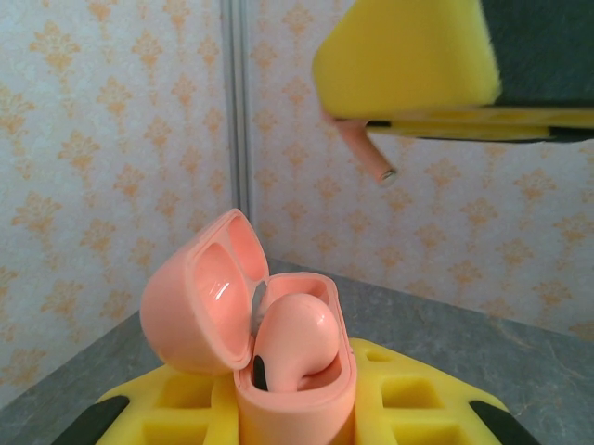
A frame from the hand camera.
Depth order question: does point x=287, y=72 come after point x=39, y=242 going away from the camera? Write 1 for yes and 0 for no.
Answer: 1
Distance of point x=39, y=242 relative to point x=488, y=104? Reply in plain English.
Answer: That's roughly 0.526m.
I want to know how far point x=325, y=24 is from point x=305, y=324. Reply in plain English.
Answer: That's roughly 0.666m.
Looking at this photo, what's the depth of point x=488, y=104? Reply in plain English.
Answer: Maybe 0.064m.
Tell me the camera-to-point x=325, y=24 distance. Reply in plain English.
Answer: It's about 0.622m away.
